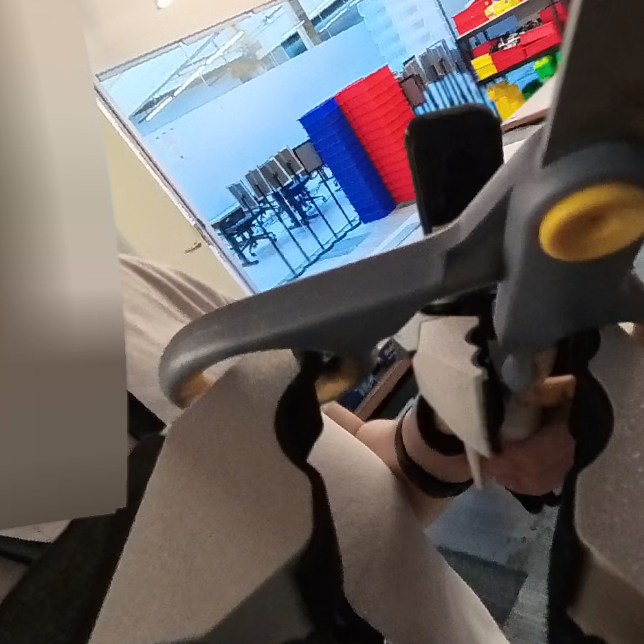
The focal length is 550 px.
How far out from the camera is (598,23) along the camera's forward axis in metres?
0.06

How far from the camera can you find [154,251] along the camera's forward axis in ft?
16.84

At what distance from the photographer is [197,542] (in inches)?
3.03

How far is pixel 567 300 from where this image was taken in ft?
0.29

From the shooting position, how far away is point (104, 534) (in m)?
0.08

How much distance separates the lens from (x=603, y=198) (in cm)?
6.7
